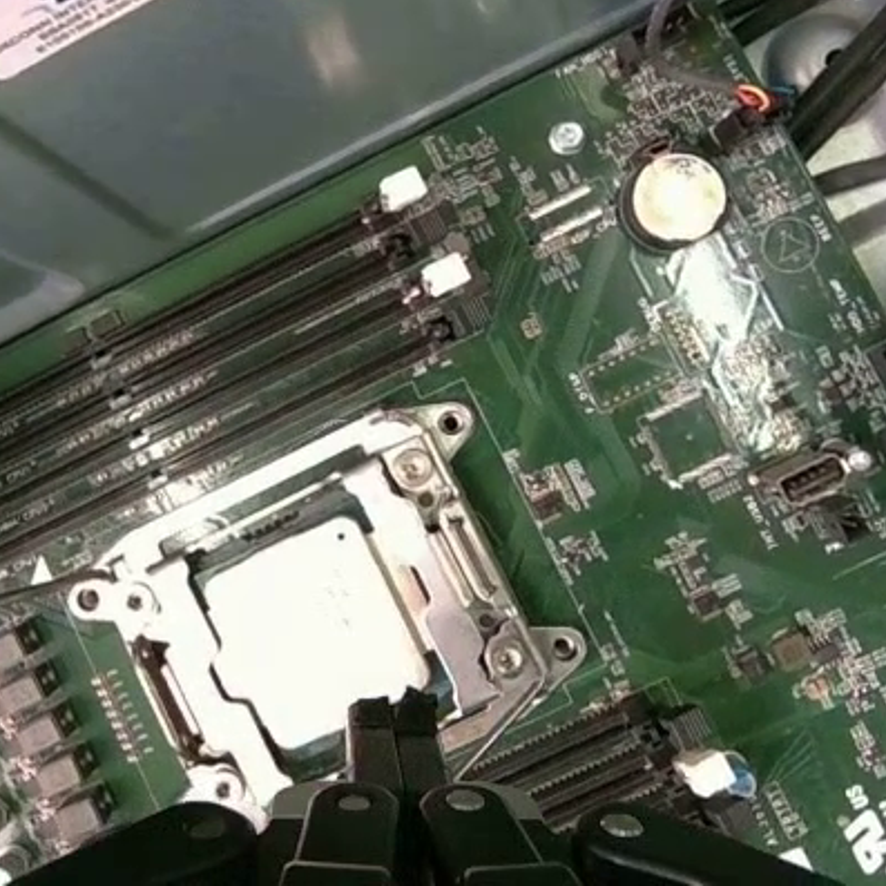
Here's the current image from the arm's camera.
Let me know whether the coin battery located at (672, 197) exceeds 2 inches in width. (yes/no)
No.
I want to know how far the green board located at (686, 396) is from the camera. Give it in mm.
~196 millimeters.
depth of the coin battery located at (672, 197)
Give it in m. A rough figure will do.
~0.19 meters.
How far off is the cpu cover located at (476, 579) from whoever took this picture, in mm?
~192 millimeters.
